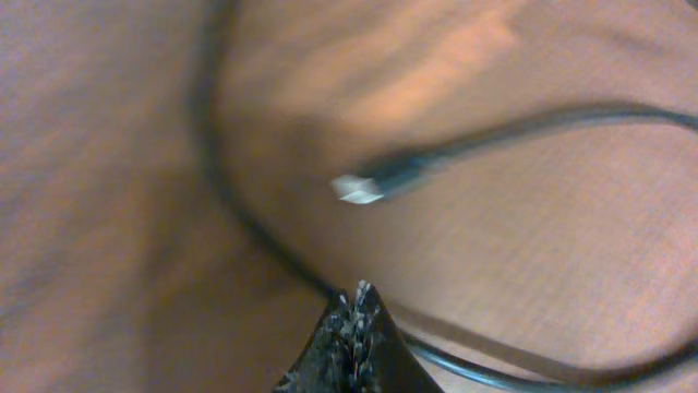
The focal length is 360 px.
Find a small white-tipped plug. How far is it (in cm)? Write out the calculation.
Location: (358, 188)
Opposite edges: (332, 186), (382, 194)
Span in pixels = √((382 − 332)² + (194 − 186)²) = 51 px
True span ≈ 1.7 cm
Distance = focal length × true span ÷ span in pixels = 360 × 1.7 ÷ 51 = 12.0 cm
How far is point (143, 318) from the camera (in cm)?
10.3
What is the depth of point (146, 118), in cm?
11.5
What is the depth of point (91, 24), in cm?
11.9
